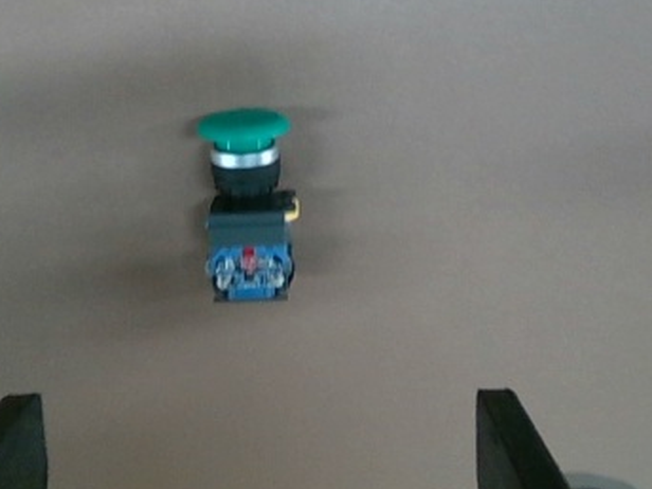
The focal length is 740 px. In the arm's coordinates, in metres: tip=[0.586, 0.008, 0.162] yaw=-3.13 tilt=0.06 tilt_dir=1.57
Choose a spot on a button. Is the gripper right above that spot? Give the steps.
Button: at (249, 213)
Where the gripper would land: (280, 218)
Offset right in the image: about -0.013 m
Offset up in the image: about 0.002 m
Image right, in the arm's axes = (cos(yaw), sin(yaw)) = (cos(-3.13), sin(-3.13)) = (-1.000, -0.012)
Image up, in the arm's axes = (-sin(yaw), cos(yaw)) = (0.012, -1.000)
Move = offset right * image right + offset up * image up = -0.013 * (-1.000, -0.012) + 0.002 * (0.012, -1.000) = (0.013, -0.002) m
Goal = tip + move = (0.586, 0.008) + (0.013, -0.002) = (0.599, 0.006) m
Length of the move = sqrt(0.013^2 + (-0.002)^2) = 0.013 m
Lined up (within 0.02 m)? 0.013 < 0.02, so yes
